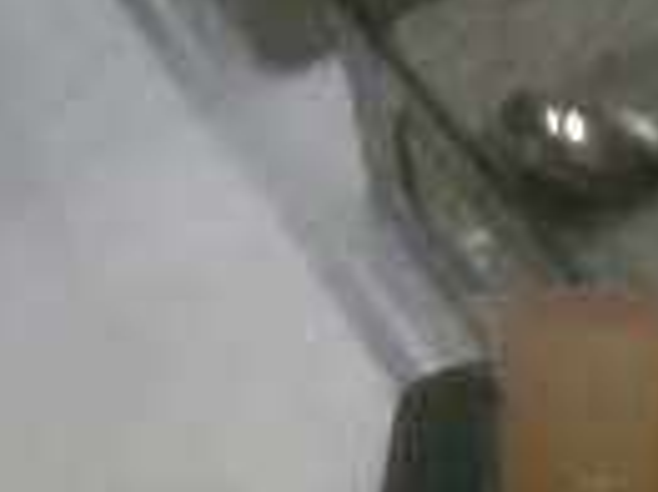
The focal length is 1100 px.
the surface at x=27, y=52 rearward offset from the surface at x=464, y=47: 7 cm
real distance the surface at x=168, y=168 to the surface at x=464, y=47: 9 cm
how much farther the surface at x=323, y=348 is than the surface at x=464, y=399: 19 cm
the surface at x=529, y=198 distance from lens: 29 cm
